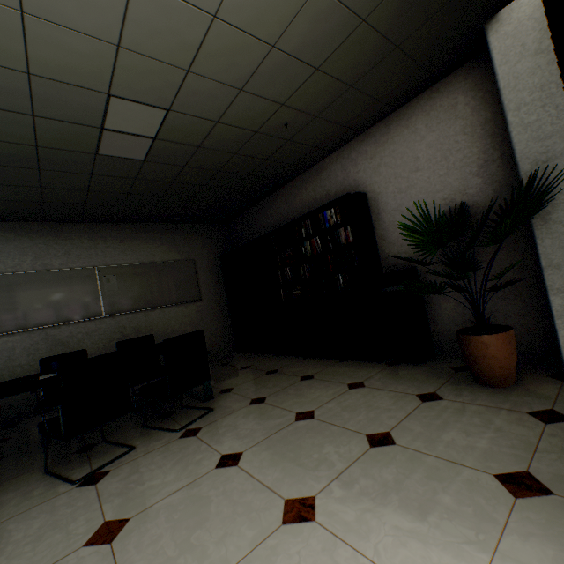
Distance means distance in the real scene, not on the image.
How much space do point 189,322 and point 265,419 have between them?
379 centimetres

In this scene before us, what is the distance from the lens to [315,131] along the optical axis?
354 centimetres

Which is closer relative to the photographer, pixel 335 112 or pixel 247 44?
pixel 247 44

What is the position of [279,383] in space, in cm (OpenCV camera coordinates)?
(-3, 126, 350)

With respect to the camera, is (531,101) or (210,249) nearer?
(531,101)

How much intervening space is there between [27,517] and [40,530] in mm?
258

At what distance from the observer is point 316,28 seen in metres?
2.13

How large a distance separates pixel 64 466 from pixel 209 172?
365 cm

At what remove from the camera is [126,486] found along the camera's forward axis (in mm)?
1925

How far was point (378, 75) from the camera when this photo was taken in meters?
2.76

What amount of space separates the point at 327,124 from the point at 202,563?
3.95 m

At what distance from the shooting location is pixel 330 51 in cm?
237

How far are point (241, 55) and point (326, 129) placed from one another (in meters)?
1.56

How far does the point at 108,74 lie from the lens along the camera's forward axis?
7.14 ft

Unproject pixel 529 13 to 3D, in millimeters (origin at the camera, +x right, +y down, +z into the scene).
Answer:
(1900, -2063, 2168)

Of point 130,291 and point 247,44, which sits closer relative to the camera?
point 247,44

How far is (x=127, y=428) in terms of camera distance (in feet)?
9.82

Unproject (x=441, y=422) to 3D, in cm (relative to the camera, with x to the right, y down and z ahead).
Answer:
(111, 98, 196)

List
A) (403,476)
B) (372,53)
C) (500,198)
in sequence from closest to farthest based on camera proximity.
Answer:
(403,476)
(372,53)
(500,198)

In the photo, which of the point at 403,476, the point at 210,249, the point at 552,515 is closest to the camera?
the point at 552,515

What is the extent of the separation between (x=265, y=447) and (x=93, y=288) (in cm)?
440

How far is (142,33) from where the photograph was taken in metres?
1.92

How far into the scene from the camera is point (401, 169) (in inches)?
136
